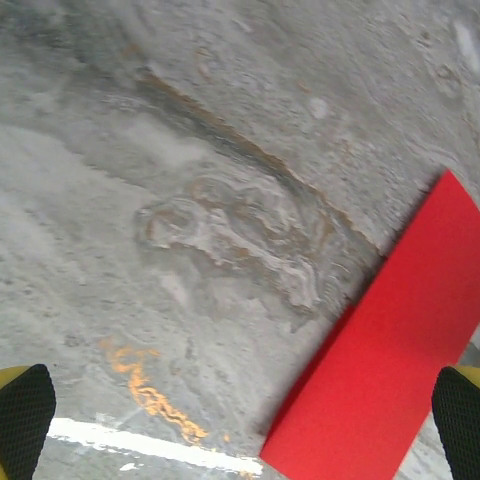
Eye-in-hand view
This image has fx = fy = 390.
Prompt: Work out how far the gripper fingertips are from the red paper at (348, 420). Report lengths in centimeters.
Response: About 15.5 cm from the red paper.

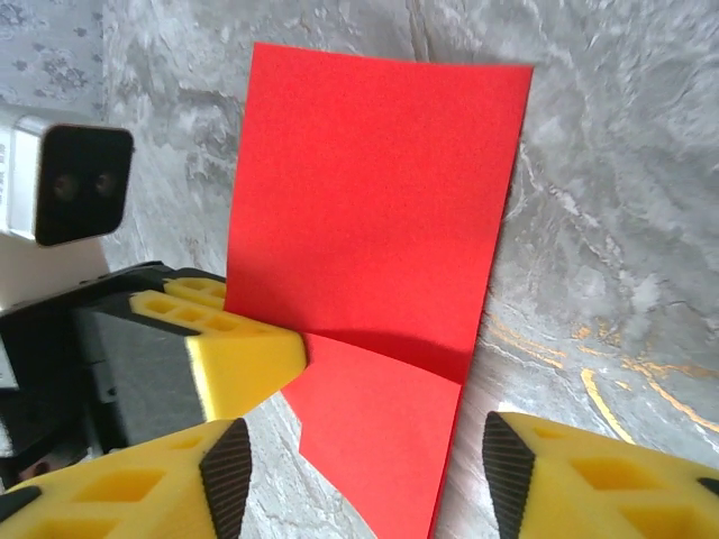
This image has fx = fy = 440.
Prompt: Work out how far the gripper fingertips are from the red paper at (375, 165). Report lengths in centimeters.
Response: About 9.6 cm from the red paper.

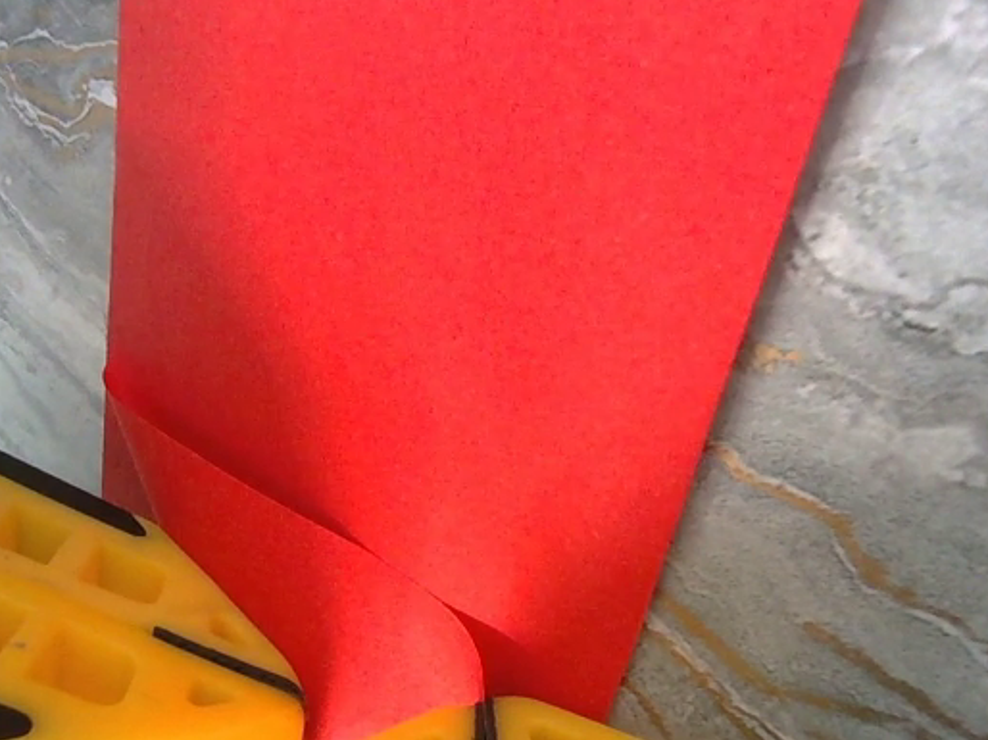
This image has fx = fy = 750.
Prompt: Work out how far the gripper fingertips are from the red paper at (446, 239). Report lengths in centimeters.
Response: About 6.0 cm from the red paper at (446, 239).

